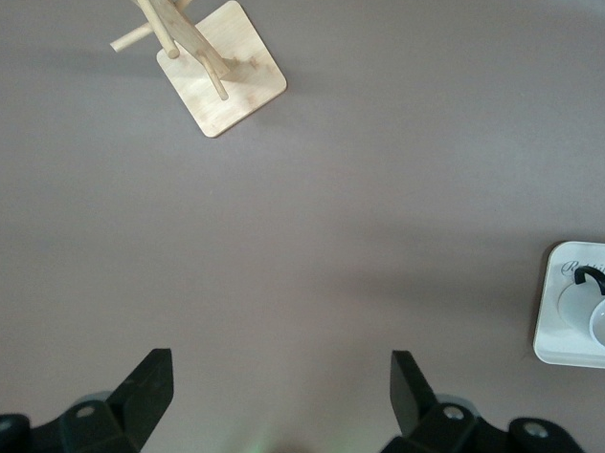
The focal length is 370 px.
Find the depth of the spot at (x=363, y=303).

65.6 cm

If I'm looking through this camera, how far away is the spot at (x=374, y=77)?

60.0 cm

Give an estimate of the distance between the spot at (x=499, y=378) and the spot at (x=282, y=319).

40.8 cm

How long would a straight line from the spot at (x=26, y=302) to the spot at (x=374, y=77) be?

74.5 cm

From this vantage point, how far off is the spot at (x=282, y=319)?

66.8 cm

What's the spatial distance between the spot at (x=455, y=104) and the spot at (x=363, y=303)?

36.7 cm

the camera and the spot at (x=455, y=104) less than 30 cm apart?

no

